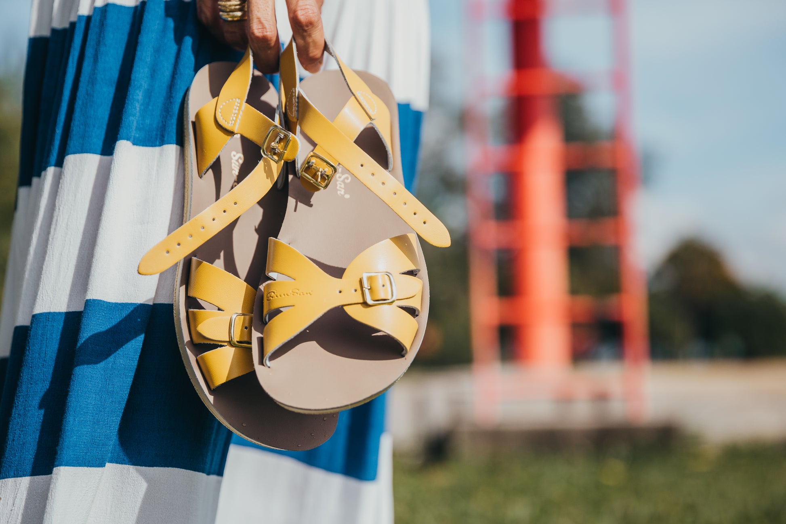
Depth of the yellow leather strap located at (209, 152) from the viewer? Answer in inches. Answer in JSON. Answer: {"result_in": 22.7}
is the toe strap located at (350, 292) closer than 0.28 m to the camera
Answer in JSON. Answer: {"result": false}
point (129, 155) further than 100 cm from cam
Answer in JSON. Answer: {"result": false}
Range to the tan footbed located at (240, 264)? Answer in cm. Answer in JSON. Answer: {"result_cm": 58.3}
